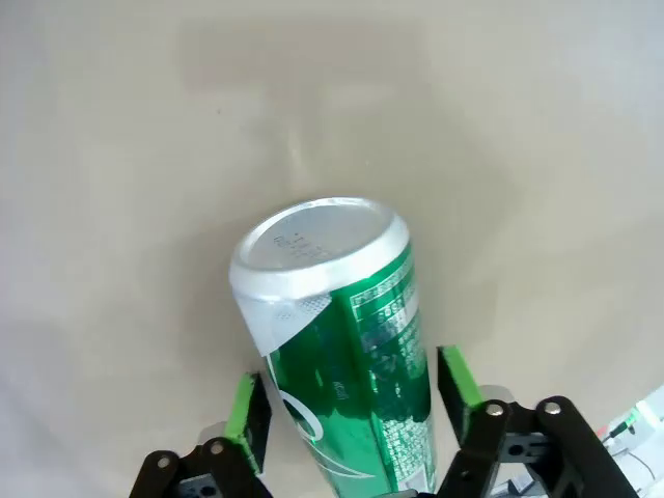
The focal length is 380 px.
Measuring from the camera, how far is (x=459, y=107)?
109 millimetres

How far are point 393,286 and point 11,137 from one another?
4.86 inches

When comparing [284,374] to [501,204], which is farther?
[501,204]

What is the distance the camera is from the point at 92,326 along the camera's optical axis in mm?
115

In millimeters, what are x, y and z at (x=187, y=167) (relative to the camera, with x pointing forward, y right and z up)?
(100, -39, 26)

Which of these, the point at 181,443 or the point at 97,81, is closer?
the point at 97,81

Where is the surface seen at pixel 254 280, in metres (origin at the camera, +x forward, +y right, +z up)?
(0.098, -0.019, -0.006)

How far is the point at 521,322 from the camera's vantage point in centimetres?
15.9

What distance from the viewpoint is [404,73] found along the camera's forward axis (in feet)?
0.331

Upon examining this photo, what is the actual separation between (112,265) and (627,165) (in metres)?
0.219

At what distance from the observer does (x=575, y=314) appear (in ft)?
0.555

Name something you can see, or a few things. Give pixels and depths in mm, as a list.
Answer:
- green can (347, 363): 101 mm

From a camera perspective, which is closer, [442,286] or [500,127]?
[500,127]

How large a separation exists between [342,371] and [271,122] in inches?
2.85

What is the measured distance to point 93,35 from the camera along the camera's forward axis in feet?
0.252

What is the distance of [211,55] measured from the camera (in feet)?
0.289

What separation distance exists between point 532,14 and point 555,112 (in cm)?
3.8

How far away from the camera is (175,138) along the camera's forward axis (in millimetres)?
96
